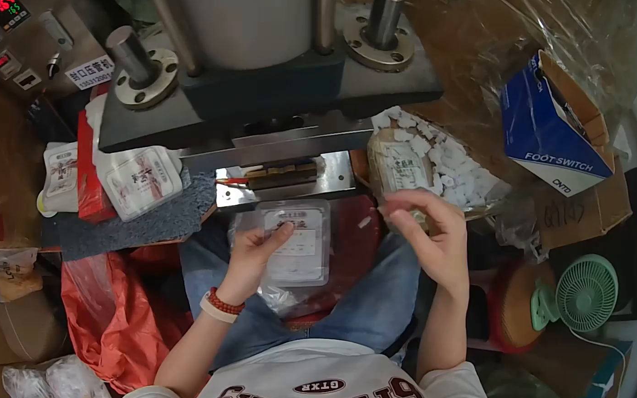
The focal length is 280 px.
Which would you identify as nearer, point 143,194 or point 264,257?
point 264,257

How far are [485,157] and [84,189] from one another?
0.633m

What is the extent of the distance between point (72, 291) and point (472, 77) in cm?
97.0

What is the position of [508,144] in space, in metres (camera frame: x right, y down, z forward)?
(0.175, -0.045, 0.207)

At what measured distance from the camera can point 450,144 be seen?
437 millimetres

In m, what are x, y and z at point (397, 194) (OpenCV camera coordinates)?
(0.074, -0.004, 0.254)

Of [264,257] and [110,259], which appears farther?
[110,259]

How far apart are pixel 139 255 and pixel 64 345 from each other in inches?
22.04

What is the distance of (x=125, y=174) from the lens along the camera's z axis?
383 mm

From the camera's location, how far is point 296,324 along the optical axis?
1.937 feet

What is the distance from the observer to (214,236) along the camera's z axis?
0.571m

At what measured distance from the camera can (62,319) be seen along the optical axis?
61.6cm

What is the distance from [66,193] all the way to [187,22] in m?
0.485

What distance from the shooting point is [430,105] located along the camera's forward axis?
0.329m

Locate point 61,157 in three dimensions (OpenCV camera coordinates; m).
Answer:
(-0.508, -0.079, 0.381)

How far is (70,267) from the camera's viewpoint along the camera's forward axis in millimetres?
518

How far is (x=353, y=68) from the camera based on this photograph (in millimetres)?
177

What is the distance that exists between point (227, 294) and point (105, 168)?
0.962 ft

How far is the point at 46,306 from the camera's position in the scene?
604 millimetres

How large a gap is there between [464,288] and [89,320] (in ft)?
2.810
